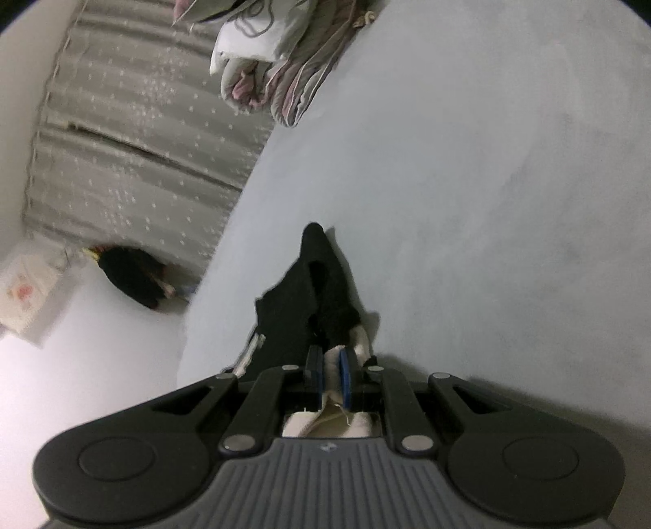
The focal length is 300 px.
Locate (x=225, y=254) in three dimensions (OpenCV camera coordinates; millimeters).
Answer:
(-359, -92, 1040)

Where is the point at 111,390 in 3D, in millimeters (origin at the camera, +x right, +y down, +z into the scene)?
(-1720, 881, 1861)

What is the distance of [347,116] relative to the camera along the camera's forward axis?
376 mm

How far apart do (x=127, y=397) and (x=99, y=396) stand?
24.9cm

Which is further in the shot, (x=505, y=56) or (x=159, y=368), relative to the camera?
(x=159, y=368)

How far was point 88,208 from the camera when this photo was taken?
2262 millimetres

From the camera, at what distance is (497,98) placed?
0.14m

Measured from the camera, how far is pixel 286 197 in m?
0.52

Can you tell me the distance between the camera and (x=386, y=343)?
0.17 metres

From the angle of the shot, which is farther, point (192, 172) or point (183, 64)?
point (192, 172)

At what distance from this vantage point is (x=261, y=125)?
2.20 metres

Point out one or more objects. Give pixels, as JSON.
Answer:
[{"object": "white box", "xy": [29, 293]}]

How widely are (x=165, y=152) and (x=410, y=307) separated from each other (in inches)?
106.04

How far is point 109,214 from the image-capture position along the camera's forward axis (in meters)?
2.35

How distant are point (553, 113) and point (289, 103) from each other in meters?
0.79

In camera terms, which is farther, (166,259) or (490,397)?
(166,259)

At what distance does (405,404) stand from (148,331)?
304.3 centimetres

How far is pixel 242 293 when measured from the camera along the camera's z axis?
57.0 centimetres
